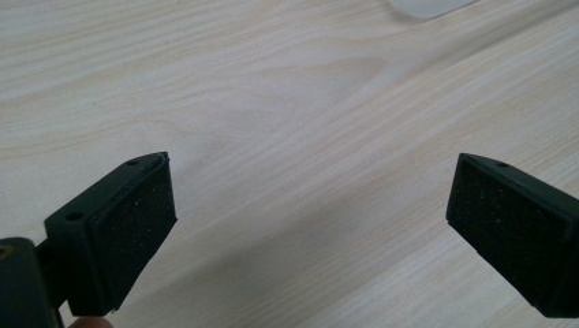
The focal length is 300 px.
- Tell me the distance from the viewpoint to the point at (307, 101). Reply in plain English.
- The point at (307, 101) is at a depth of 15.3 cm.
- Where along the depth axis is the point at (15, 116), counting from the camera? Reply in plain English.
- The point at (15, 116) is at a depth of 13.2 cm.
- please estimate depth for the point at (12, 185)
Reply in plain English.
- From the lens, the point at (12, 185) is about 12.3 cm away.
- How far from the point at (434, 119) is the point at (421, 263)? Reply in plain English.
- The 3D distance between the point at (421, 263) and the point at (434, 119) comes to 7.6 cm.
